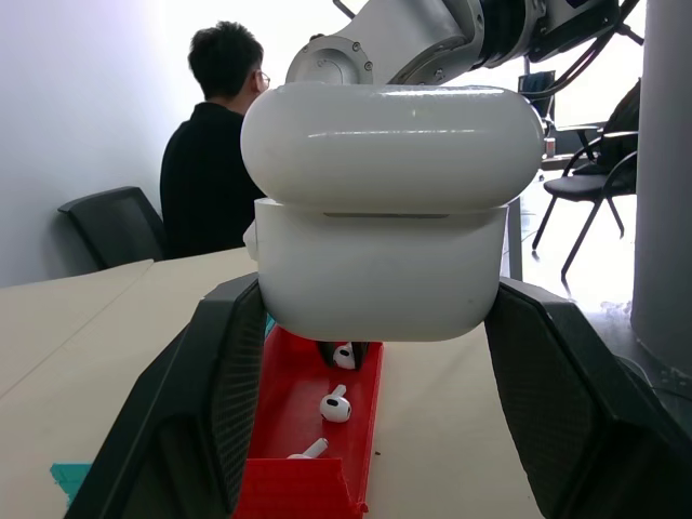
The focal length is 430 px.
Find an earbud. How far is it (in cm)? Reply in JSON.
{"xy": [335, 408], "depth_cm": 27.8}
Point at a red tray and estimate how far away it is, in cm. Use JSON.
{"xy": [328, 486], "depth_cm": 17.7}
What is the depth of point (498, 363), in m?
0.09
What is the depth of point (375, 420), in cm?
28.8
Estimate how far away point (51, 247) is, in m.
0.94
